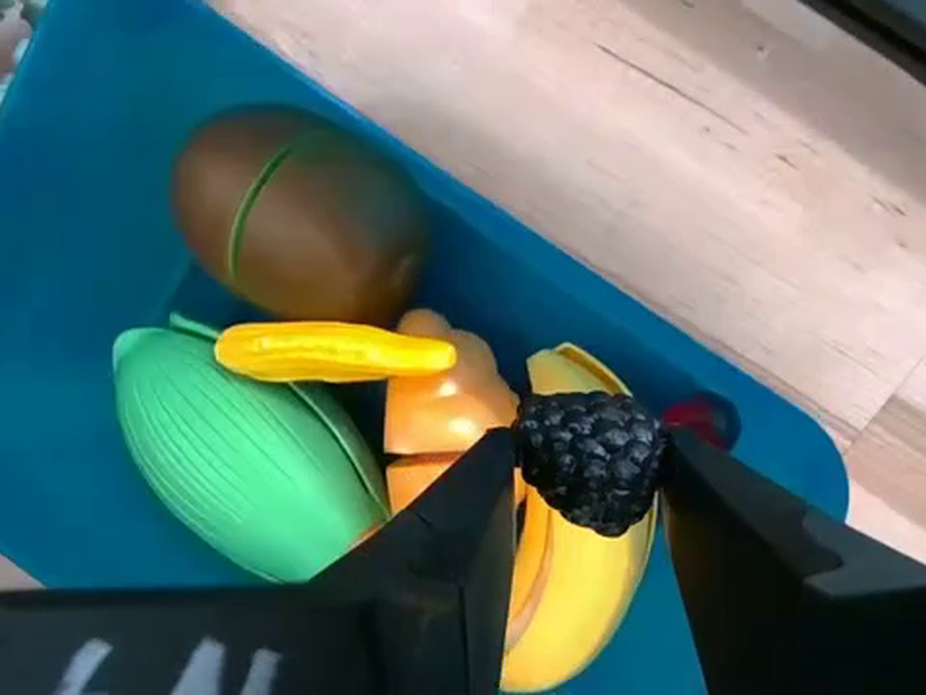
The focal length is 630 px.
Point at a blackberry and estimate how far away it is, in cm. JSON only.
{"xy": [591, 437], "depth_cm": 9.9}
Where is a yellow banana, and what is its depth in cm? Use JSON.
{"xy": [299, 350], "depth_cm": 15.1}
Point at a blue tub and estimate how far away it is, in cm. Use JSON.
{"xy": [64, 267], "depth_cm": 15.8}
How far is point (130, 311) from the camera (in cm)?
17.7
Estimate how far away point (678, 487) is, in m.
0.09
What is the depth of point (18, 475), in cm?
15.3
